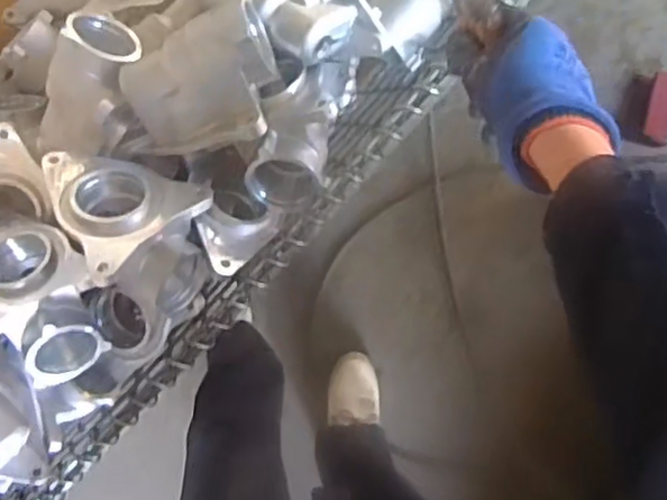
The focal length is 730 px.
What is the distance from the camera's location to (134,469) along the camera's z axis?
1331 mm

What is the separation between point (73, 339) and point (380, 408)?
0.707 meters

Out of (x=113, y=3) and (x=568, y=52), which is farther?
(x=113, y=3)

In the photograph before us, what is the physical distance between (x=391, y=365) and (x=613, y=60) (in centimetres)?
66.6

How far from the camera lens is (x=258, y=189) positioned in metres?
0.710

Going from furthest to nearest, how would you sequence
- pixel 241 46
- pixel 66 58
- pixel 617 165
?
pixel 66 58 → pixel 241 46 → pixel 617 165

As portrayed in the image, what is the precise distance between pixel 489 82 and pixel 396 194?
0.788 m

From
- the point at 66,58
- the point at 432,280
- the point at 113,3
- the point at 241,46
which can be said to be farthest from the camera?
the point at 432,280

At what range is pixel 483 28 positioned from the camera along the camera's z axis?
518 mm

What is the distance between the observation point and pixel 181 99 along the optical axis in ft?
2.180

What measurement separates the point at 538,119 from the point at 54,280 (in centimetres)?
48.6

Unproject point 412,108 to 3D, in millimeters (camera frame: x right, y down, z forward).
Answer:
(75, -134, 699)

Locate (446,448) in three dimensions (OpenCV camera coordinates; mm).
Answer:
(199, 352, 1303)

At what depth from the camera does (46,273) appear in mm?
714

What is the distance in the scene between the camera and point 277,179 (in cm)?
73.8

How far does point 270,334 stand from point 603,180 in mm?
956

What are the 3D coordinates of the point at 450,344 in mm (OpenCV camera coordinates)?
(207, 167, 1304)

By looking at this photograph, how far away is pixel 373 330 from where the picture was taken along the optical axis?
1337 mm

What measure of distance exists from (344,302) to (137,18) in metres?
0.679

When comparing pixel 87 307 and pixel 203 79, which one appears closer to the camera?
pixel 203 79

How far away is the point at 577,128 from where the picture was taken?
44.5cm

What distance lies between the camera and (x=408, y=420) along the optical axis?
1.322 meters
